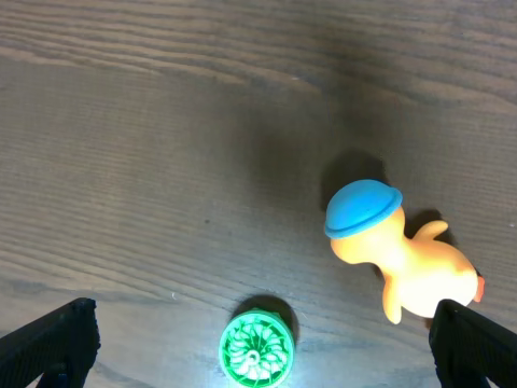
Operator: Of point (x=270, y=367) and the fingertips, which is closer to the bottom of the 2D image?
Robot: Point (x=270, y=367).
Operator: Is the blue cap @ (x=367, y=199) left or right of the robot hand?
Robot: Right.
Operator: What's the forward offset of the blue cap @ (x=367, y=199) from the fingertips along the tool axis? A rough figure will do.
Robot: 12 centimeters.
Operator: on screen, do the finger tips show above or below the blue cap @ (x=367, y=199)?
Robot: Below.
